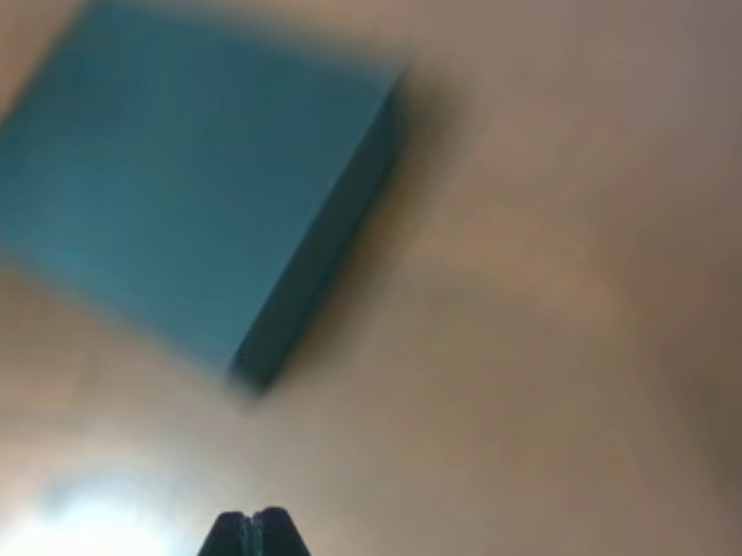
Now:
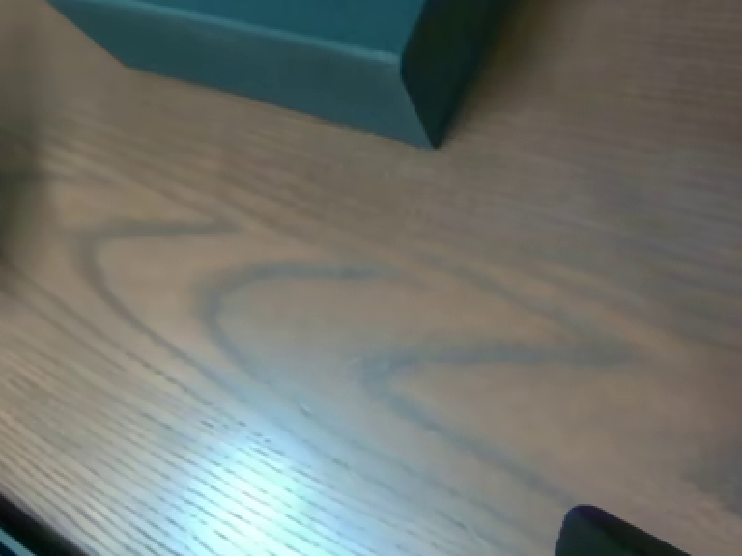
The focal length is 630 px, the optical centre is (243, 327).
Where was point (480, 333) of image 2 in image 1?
hidden
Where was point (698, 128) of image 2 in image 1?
[456, 407]
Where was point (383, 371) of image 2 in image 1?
out of view
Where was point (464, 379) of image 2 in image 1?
out of view
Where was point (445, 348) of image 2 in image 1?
out of view
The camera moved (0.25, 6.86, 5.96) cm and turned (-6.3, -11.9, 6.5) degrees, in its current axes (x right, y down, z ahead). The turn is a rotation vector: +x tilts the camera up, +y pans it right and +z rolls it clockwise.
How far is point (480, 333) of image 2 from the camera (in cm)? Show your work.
In image 1: hidden, so can't triangulate
Depth by eye: about 27.0 cm
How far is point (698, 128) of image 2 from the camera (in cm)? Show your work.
In image 1: (456, 407)
Lens distortion: small
With the camera's turn undone = (456, 407) rotated by (6.3, 11.9, -6.5) degrees = (618, 307)
Disparity in y = 307 - 128 = 179 px
Pixels from centre = 307 - 327 = -20 px
Depth = (focal length * move down - pixels from centre * move ahead) / disparity = (630 * 6.86 - (-20) * 5.96) / 179 = (4321.8 - (-119.2)) / 179 = 4441 / 179 = 24.8 cm
